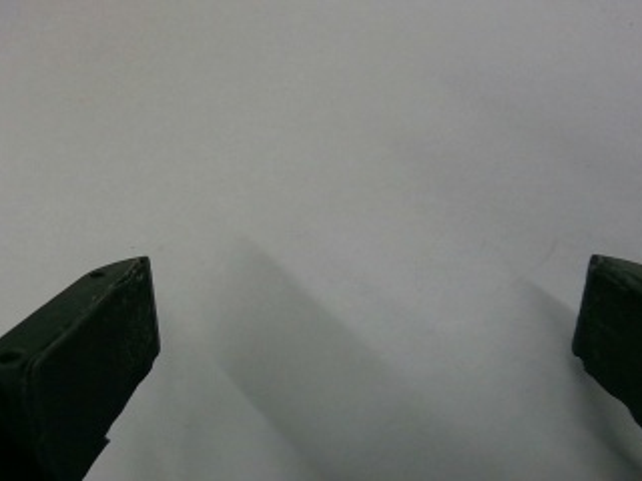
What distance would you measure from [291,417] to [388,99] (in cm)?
9.9

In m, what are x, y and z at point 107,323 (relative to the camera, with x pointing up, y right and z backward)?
(-0.014, -0.035, -0.072)

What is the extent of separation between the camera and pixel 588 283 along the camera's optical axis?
3.14 inches

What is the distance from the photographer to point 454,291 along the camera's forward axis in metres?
0.110

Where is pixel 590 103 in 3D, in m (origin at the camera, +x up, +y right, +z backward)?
(0.041, 0.081, -0.129)

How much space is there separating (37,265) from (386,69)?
0.126 m

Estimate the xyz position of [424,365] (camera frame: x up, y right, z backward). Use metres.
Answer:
(-0.030, 0.025, -0.104)

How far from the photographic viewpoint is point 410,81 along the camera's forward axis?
142 mm

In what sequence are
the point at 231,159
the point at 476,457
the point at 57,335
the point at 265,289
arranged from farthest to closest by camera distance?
the point at 231,159
the point at 265,289
the point at 476,457
the point at 57,335

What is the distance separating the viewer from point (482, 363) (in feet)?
0.335

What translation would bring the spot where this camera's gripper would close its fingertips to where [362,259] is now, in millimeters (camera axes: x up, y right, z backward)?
(1, 1, -5)

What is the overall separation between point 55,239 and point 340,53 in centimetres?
11.1

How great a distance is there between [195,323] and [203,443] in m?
0.030

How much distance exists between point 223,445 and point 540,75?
5.51 inches

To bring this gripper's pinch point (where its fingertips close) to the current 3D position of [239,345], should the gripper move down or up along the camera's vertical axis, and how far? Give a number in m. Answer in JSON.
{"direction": "down", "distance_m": 0.021}

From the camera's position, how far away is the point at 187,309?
11.8 centimetres

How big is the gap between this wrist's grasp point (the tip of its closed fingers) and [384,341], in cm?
2.0

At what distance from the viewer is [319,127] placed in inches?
5.45

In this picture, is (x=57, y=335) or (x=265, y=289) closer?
(x=57, y=335)

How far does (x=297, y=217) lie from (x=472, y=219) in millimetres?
48

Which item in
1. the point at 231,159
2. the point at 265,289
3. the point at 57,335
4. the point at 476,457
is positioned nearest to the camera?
the point at 57,335

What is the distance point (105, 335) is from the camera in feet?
0.232

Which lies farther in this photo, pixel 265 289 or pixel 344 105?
pixel 344 105

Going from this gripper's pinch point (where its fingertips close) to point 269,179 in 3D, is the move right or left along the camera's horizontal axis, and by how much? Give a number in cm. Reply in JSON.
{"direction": "left", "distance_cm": 2.5}

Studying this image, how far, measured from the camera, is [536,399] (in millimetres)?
97

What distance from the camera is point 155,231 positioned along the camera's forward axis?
0.130 m
